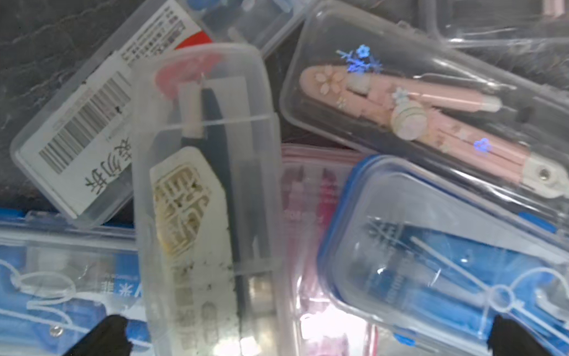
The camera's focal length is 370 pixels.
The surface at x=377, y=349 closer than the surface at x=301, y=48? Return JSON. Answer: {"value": false}
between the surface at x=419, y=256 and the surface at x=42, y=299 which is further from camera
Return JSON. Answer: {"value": "surface at x=42, y=299"}
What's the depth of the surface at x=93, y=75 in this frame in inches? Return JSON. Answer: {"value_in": 4.8}
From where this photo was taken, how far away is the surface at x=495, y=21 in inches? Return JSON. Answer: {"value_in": 5.1}
